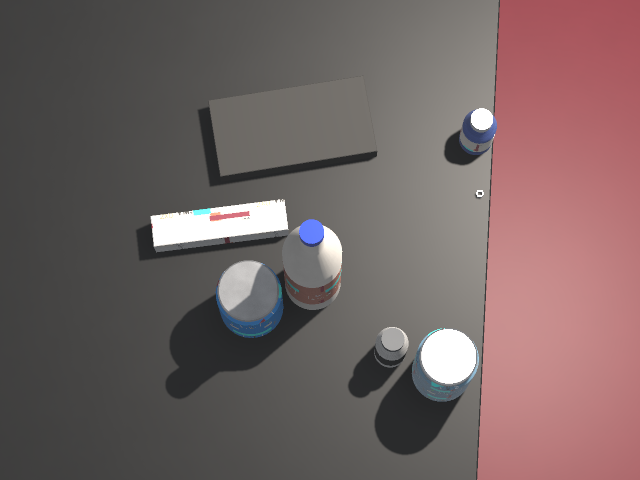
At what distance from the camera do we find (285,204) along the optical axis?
7.622 ft

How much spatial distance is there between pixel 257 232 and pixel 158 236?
134 mm

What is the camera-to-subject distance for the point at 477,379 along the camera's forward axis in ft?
7.440

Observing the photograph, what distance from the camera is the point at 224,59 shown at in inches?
93.36

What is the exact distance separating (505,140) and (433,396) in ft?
3.519

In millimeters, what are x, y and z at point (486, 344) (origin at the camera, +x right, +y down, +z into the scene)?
(308, 193, 3108)

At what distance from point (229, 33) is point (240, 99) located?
4.44 inches

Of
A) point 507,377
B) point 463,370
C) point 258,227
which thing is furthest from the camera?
point 507,377

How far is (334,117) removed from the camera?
2322mm

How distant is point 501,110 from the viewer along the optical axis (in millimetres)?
3211

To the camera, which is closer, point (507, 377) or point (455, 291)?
point (455, 291)

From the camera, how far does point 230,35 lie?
238.0 cm

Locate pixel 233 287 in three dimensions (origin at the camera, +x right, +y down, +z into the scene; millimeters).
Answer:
(-112, 62, 2174)

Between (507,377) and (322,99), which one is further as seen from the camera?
(507,377)

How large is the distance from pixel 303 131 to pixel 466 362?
41.3cm

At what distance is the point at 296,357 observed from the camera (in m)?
2.275

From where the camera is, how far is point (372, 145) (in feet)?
7.587
